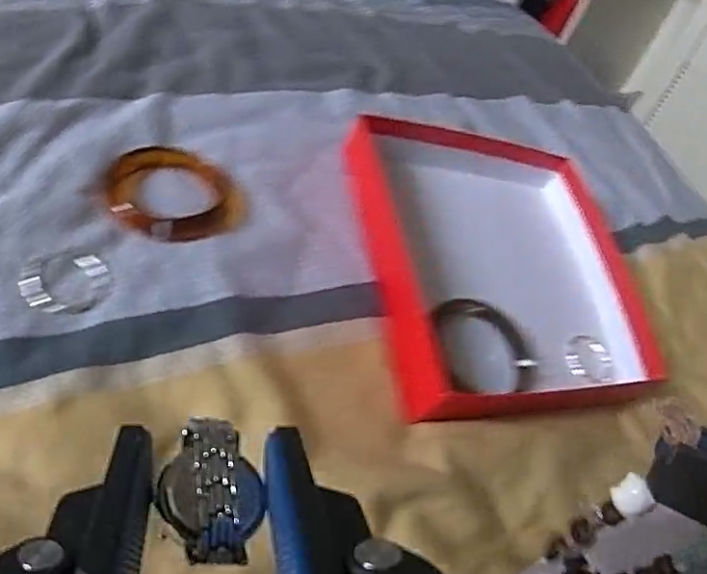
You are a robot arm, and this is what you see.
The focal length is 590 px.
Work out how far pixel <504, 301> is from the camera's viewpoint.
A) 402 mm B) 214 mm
A
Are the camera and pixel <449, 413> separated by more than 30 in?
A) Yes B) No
B
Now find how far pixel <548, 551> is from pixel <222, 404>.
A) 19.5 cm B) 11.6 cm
A
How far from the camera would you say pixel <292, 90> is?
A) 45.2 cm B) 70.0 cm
A
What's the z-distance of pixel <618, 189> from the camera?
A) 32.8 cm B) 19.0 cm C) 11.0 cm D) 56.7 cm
D
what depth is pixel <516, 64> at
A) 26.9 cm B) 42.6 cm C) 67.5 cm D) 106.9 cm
C
